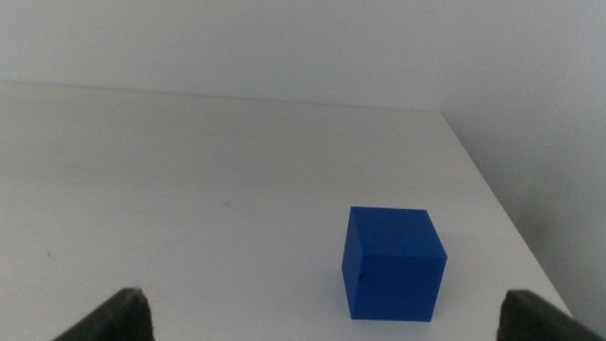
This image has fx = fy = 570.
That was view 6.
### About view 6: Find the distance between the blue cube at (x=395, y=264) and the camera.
I'd estimate 324 mm.

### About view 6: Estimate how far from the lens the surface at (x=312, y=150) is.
Roughly 544 mm.

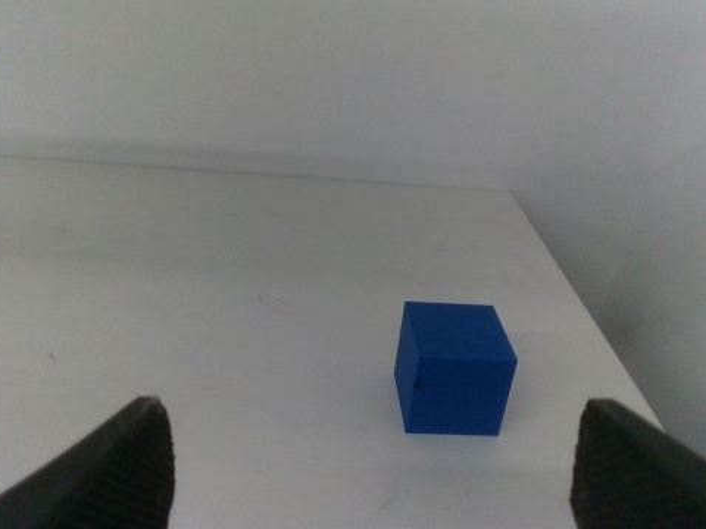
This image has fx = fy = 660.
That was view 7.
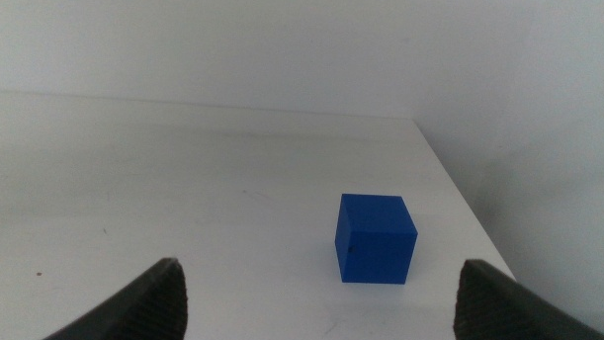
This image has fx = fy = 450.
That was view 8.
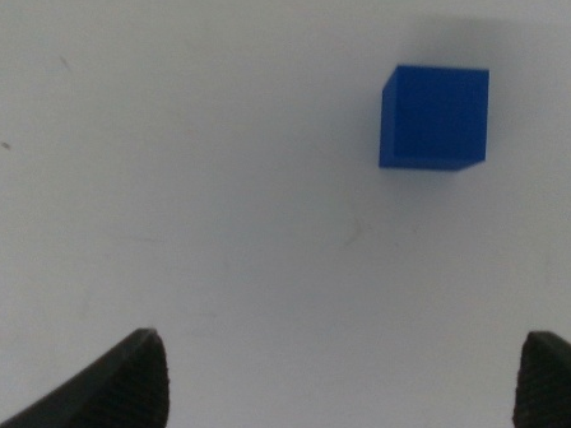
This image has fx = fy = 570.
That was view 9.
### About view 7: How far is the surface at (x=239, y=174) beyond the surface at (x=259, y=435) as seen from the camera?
About 306 mm.

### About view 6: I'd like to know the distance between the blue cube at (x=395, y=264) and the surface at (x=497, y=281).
The distance is about 108 mm.

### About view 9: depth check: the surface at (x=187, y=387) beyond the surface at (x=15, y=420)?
Yes.

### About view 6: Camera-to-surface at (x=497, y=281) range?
393 mm or so.

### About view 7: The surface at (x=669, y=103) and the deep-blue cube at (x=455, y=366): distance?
Approximately 433 mm.

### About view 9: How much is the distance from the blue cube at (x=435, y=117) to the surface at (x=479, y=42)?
Roughly 87 mm.

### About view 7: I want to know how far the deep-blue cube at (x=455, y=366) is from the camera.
I'd say 323 mm.

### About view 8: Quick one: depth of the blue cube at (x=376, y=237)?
Its depth is about 324 mm.

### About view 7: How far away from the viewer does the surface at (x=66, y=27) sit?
It's about 562 mm away.

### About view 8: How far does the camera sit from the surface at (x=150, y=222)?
Depth: 388 mm.

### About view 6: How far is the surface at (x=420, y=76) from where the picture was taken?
Estimated at 635 mm.

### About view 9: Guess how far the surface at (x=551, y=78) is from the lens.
Approximately 350 mm.

